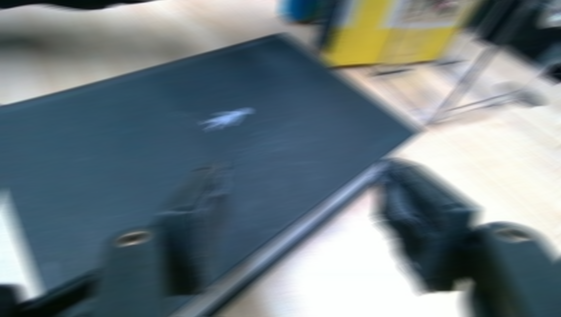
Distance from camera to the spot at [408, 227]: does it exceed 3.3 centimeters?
yes
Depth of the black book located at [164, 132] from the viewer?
15.8 centimeters
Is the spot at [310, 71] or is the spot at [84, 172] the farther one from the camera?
the spot at [310, 71]
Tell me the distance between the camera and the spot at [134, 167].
14.0 centimeters
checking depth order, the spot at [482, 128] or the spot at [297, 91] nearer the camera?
the spot at [297, 91]
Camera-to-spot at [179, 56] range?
27.0 centimeters
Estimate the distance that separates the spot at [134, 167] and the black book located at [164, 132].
2.7 centimeters
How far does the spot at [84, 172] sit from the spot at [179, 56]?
17.1 centimeters
